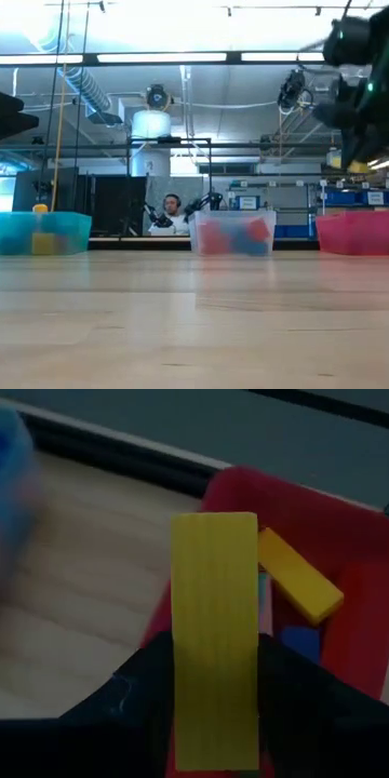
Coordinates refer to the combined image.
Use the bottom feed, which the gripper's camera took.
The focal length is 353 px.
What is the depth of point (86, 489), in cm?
29.4
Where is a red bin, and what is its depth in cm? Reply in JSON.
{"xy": [325, 513], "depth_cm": 22.6}
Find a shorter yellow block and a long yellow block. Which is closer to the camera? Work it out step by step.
Shorter yellow block: pixel (298, 575), depth ~ 23.6 cm
Long yellow block: pixel (214, 605), depth ~ 9.4 cm
Compare the depths: 9.4 < 23.6
Closer: long yellow block
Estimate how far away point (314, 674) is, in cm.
7.6
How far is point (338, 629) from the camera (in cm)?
22.9
